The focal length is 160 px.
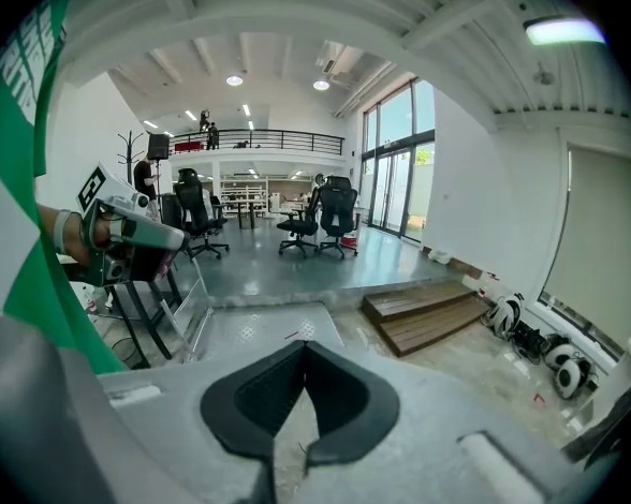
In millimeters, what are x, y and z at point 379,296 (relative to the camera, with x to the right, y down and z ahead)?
(685, 471, 1641)

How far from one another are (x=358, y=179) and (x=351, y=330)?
5784mm

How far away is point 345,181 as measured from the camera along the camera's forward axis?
1.91 meters

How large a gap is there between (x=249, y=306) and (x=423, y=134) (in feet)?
15.80

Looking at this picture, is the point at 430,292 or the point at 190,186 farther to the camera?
the point at 430,292

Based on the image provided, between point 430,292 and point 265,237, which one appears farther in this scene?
point 265,237

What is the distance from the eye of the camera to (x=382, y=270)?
81.22 inches

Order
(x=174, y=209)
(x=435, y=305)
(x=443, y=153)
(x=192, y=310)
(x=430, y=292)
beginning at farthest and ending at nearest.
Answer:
(x=174, y=209), (x=443, y=153), (x=430, y=292), (x=435, y=305), (x=192, y=310)

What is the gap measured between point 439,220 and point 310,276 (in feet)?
9.17

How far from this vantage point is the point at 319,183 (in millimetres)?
2154

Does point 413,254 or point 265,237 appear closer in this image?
point 413,254

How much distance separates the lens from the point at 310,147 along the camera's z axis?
612.2cm

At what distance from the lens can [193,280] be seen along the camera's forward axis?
1464 mm

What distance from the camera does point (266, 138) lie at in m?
5.56

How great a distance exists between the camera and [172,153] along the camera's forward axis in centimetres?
461.6

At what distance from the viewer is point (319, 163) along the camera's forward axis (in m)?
6.19

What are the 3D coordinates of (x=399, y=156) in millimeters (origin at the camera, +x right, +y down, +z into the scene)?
(2377, -2710, 3960)

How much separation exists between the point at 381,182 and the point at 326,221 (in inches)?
143.98

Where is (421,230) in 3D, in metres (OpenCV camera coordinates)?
(2.536, -0.544, 3.531)

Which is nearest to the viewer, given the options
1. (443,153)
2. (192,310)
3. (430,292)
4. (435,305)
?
(192,310)

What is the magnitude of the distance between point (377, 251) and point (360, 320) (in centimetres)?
163.9

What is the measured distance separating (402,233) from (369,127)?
13.753 ft

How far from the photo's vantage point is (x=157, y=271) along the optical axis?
0.564ft
